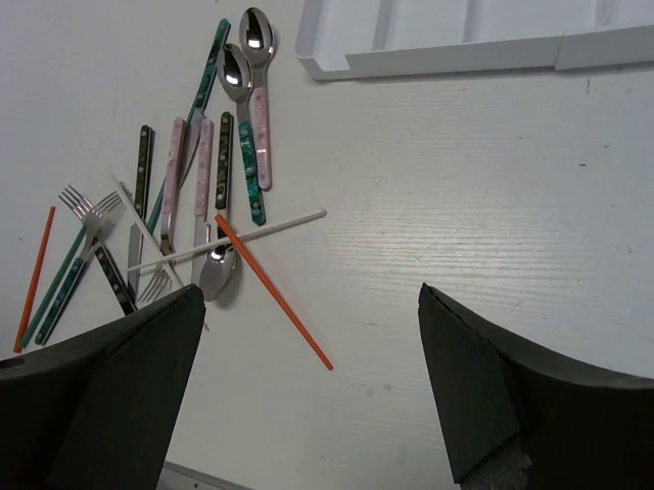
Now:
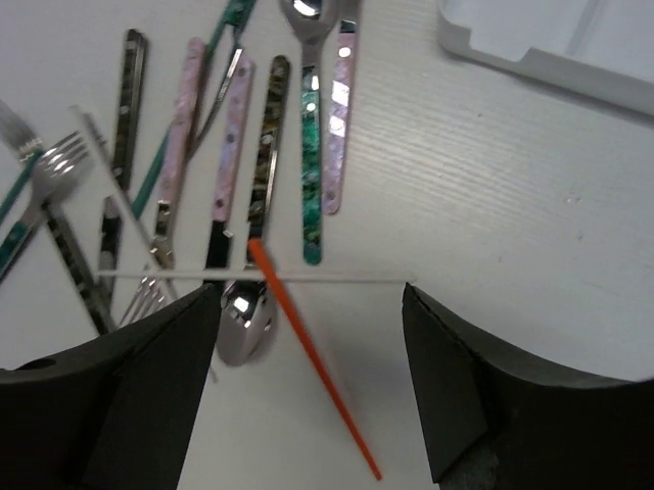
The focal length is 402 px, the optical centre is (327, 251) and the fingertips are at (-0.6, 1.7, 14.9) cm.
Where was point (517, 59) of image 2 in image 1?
[349, 67]
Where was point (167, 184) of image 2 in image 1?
[165, 202]
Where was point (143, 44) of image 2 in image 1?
[150, 132]
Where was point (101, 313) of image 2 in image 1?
[129, 301]
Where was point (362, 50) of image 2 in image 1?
[270, 97]
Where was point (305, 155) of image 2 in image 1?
[244, 159]
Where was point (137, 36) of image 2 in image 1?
[147, 128]
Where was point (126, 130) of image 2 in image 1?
[142, 181]
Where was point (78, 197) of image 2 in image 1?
[115, 233]
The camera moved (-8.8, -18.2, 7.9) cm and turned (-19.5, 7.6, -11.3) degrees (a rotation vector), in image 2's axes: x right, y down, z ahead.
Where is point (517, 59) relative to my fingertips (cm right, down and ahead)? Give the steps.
Same point in image 1: (349, 67)
Lens distortion: small
Without the rotation = (349, 67) rotated by (19.5, -7.6, 11.3) degrees = (355, -131)
Shift in y = -131 - 59 = -190 px
Pixels from centre = -131 - 251 = -382 px
Depth = (focal length * move down - pixels from centre * move ahead) / shift = (402 * (-18.2) - (-382) * 7.9) / (-190) = (-7316.4 - (-3017.8)) / (-190) = -4298.6 / (-190) = 22.6 cm
Right of the camera: about 10.9 cm
Down from the camera: about -10.9 cm
From the fingertips = (right, down, depth) - fingertips = (10.9, -10.9, 22.6) - (-0.6, 1.7, 14.9) = (11.5, -12.6, 7.7) cm
Is that point where the fingertips would close? no
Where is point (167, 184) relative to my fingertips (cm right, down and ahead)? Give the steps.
Same point in image 1: (165, 202)
Lens distortion: small
Without the rotation = (165, 202) rotated by (19.5, -7.6, 11.3) degrees = (104, -3)
Shift in y = -3 - 184 = -187 px
Pixels from centre = -3 - 251 = -254 px
Depth = (focal length * move down - pixels from centre * move ahead) / shift = (402 * (-18.2) - (-254) * 7.9) / (-187) = (-7316.4 - (-2006.6)) / (-187) = -5309.8 / (-187) = 28.4 cm
Right of the camera = (x - centre x) * depth / focal length = (167 - 327) * 28.4 / 402 = -11.3 cm
Down from the camera = (y - centre y) * depth / focal length = (184 - 251) * 28.4 / 402 = -4.7 cm
From the fingertips = (right, down, depth) - fingertips = (-11.3, -4.7, 28.4) - (-0.6, 1.7, 14.9) = (-10.7, -6.4, 13.5) cm
Is that point where the fingertips would close? no
